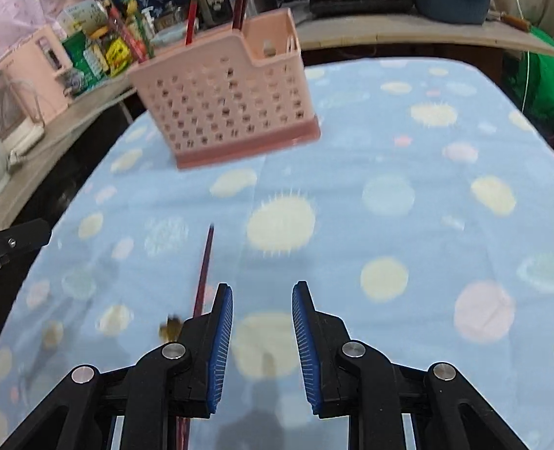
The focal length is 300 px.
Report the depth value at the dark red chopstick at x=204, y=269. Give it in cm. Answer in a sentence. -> The camera sees the dark red chopstick at x=204, y=269 at a depth of 25.2 centimetres.
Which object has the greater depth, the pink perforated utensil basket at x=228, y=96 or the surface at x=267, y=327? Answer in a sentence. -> Comparing how far the pink perforated utensil basket at x=228, y=96 and the surface at x=267, y=327 are from the camera, the farther is the pink perforated utensil basket at x=228, y=96.
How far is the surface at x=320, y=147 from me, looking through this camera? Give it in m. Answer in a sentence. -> The distance between the lens and the surface at x=320, y=147 is 0.322 metres.
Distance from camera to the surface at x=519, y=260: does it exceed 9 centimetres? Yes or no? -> yes
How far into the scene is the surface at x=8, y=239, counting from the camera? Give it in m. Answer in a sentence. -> The z-distance from the camera to the surface at x=8, y=239 is 0.127 metres.
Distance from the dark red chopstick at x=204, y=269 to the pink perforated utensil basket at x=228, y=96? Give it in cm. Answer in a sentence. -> The dark red chopstick at x=204, y=269 lies at a distance from the pink perforated utensil basket at x=228, y=96 of about 17.8 centimetres.
